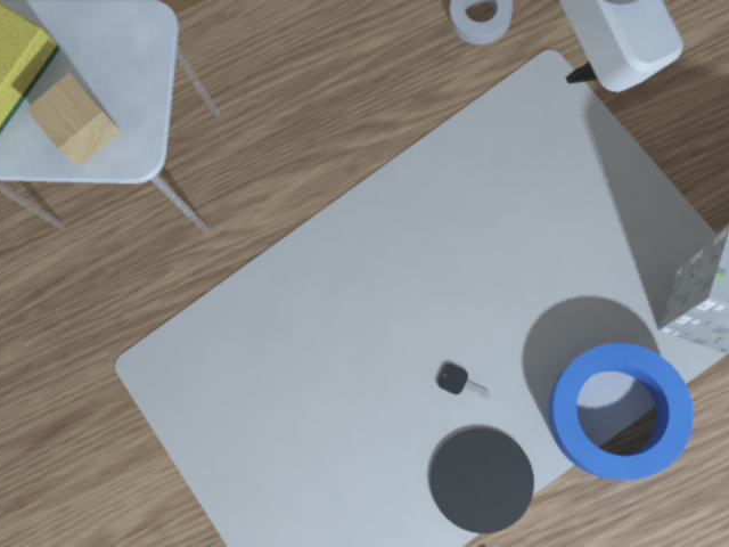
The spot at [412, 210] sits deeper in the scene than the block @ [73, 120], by 225 millimeters.
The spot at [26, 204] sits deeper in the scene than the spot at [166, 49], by 118 millimeters.
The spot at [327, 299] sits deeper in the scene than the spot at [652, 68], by 286 millimeters.
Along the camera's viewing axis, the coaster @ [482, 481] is 844 millimeters out.
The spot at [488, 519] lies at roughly 837 millimeters from the camera.
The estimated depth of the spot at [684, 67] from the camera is 913 millimeters.
